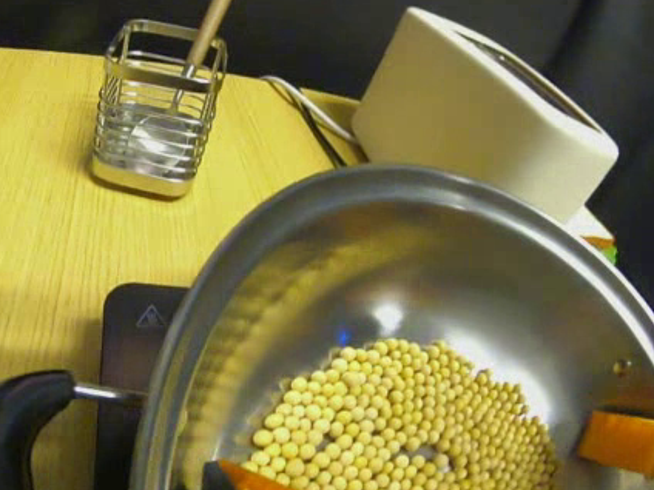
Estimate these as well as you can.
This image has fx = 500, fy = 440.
**Question:** Would the spot at (73,208) be farther from the viewpoint than the steel pot @ (421,285)?
**Answer:** yes

**Question:** dist the spot at (370,190) to the spot at (204,188)? Answer in a sentence.
**Answer:** The Euclidean distance from the spot at (370,190) to the spot at (204,188) measures 18.9 centimetres.

**Question:** Determine whether the cooktop @ (141,324) is positioned at a distance of less than 36 centimetres from the camera.
**Answer:** yes

**Question:** I'd like the distance from the camera to the spot at (28,110). Tell me briefly.
**Answer:** The spot at (28,110) sits 34.0 centimetres from the camera.

**Question:** Give the 3D distance separating the cooktop @ (141,324) and the spot at (73,208). Answer in a sentence.
**Answer:** distance from the cooktop @ (141,324) to the spot at (73,208) is roughly 14.6 centimetres

**Question:** What distance separates the spot at (296,165) from the camera? Answer in a sentence.
**Answer:** From where the picture was taken, the spot at (296,165) is about 41.5 centimetres away.

**Question:** please estimate depth for the spot at (204,188)
Answer in a sentence.
**Answer:** The estimated depth of the spot at (204,188) from the camera is 34.5 centimetres.

**Question:** closer one? the spot at (370,190) / the spot at (235,435)
Answer in a sentence.
**Answer:** Between the spot at (235,435) and the spot at (370,190), the nearer to the camera turns out to be the spot at (235,435).

